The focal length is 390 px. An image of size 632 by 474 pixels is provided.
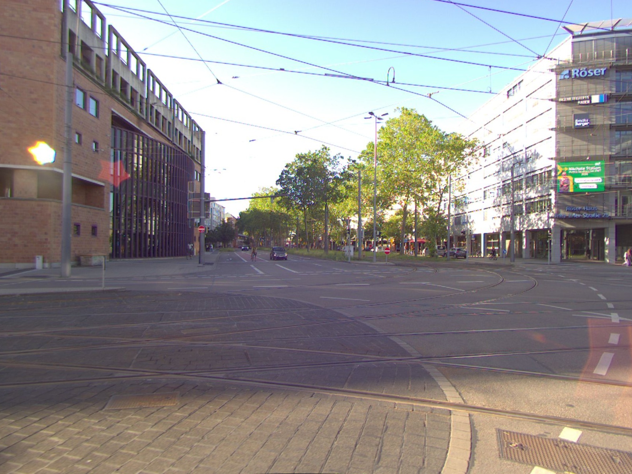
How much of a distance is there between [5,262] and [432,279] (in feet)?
87.0

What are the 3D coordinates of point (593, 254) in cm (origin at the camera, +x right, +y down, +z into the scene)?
(3493, 207, 5025)

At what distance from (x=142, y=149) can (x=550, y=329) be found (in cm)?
3779

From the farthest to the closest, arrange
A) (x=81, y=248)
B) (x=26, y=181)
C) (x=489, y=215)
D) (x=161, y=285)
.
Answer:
1. (x=489, y=215)
2. (x=81, y=248)
3. (x=26, y=181)
4. (x=161, y=285)

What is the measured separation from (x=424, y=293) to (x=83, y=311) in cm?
953

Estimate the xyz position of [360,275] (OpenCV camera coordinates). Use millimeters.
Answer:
(2168, 1817, 19207)

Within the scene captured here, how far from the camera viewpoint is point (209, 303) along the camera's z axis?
9710 millimetres

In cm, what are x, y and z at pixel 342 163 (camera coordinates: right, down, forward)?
(329, -896, 4937)

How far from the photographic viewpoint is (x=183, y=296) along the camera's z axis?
1069 centimetres

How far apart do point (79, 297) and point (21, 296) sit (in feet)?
5.29

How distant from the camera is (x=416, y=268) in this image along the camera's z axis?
84.2ft

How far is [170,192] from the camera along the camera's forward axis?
41644 mm

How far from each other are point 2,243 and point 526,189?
5499 centimetres

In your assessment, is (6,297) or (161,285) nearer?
(6,297)

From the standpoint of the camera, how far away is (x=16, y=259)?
24954 mm

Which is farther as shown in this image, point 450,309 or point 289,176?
point 289,176

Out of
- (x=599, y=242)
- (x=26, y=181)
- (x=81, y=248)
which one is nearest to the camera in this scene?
(x=26, y=181)

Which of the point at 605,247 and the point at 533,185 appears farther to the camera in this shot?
the point at 533,185

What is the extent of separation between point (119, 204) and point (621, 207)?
51803 millimetres

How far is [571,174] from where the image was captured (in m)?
44.6

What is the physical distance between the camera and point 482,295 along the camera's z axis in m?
12.3

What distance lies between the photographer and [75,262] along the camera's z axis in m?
27.8

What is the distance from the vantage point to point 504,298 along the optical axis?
11.6 metres
